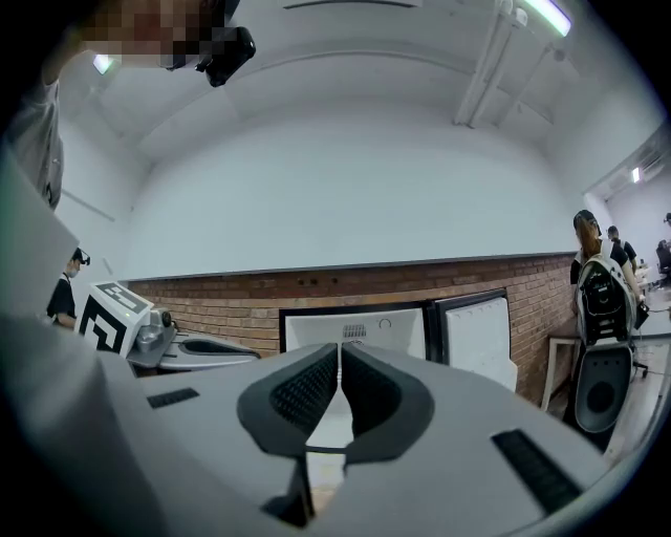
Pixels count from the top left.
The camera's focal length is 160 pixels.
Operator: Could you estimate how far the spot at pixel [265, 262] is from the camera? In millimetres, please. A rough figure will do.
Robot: 766mm
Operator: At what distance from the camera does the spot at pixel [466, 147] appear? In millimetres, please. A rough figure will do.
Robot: 906mm
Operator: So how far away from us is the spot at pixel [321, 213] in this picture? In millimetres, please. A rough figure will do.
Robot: 814mm
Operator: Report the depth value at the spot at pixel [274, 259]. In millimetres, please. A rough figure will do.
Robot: 767mm
